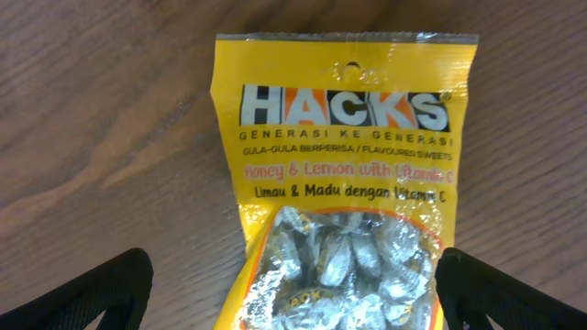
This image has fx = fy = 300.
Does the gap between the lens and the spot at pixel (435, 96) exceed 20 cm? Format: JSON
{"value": false}
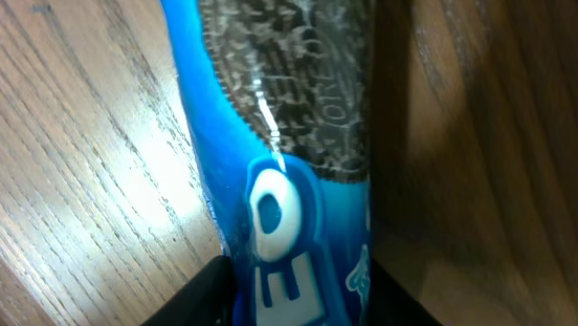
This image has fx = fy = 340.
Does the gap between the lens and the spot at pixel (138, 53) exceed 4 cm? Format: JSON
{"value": true}
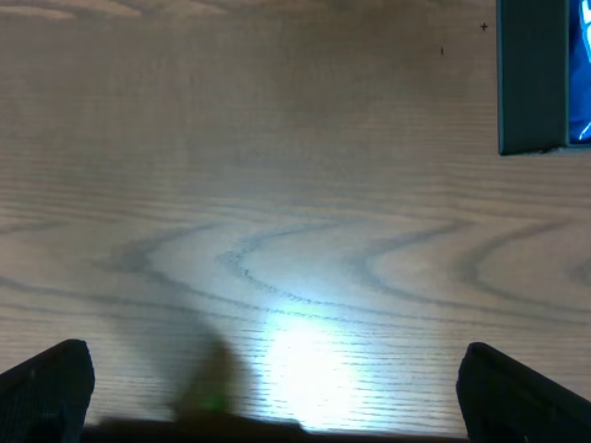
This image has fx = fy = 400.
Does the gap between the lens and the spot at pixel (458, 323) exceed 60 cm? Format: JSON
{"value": false}
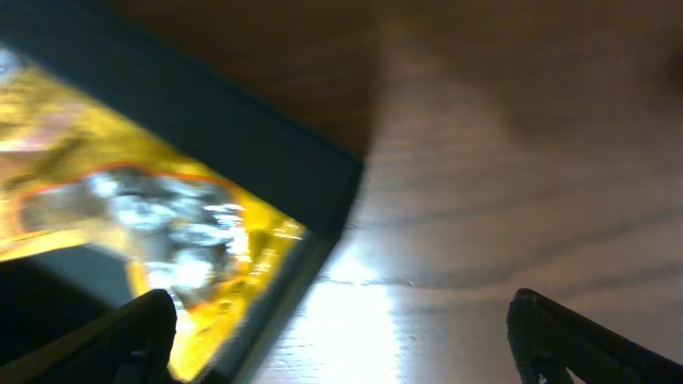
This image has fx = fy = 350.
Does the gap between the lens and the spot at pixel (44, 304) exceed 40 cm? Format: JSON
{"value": false}
